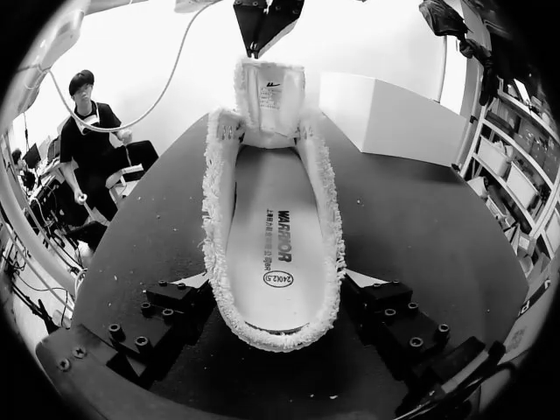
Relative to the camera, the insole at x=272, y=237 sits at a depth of 11.9 centimeters.
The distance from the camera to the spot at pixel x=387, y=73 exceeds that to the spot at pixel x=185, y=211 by 65.7 centimeters.
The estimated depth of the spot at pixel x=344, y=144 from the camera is 32.9 centimeters.
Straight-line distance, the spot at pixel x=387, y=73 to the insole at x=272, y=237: 137.3 centimeters.
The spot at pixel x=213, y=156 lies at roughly 9.8 centimeters from the camera.
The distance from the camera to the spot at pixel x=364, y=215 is 18.5 centimeters.
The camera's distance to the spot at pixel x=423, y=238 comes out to 15.8 centimeters.
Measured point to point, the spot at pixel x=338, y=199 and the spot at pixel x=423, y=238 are 11.3 centimeters apart.
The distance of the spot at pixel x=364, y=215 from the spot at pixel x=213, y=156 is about 16.0 centimeters.
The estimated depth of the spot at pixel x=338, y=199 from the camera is 20.4 centimeters.
